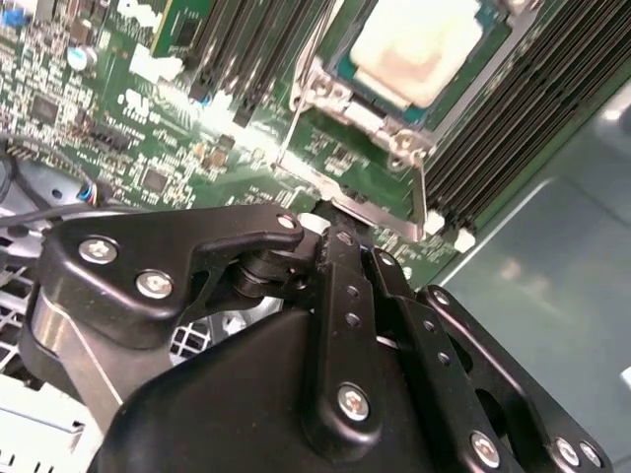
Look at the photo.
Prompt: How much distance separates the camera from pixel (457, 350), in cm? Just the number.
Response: 10.6

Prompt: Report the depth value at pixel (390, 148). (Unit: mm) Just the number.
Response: 186

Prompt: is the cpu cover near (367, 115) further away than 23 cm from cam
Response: no

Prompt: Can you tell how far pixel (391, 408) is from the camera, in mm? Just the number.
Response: 73

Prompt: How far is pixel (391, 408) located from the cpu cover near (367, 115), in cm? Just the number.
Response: 13.6

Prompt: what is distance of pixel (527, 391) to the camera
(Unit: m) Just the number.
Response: 0.093

